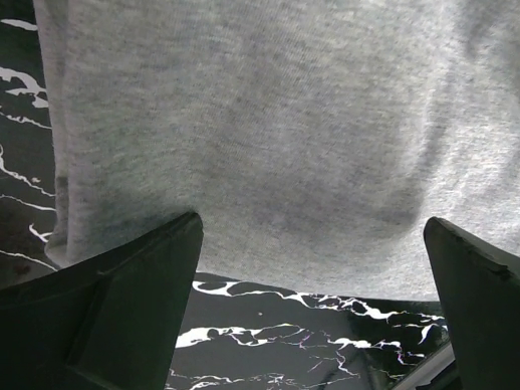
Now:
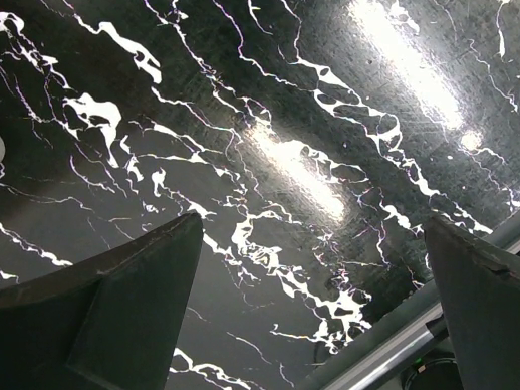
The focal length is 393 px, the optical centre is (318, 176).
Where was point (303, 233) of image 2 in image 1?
[250, 384]
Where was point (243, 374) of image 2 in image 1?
out of view
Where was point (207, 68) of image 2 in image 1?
hidden
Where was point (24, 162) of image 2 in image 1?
out of view
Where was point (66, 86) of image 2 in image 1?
out of view
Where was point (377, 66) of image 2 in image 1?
hidden
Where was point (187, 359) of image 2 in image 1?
out of view
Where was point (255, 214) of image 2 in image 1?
[186, 389]
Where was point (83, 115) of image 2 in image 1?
out of view
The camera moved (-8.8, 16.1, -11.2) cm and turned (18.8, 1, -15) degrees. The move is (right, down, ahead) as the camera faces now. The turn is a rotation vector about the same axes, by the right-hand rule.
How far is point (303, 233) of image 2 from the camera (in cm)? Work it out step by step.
Match in image 1: (250, 384)
Lens distortion: small
Corrected for the turn = (250, 384) rotated by (-18.8, -1, 15) degrees = (137, 556)
Parallax in y = 556 - 233 = 323 px
Pixels from centre = 556 - 176 = 380 px
Depth = (focal length · move down - pixels from centre · move ahead) / parallax = (393 · 16.1 - 380 · (-11.2)) / 323 = (6327.3 - (-4256)) / 323 = 10583.3 / 323 = 32.8 cm
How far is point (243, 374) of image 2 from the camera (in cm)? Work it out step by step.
Match in image 1: out of view, so can't triangulate
Depth ≈ 37.0 cm
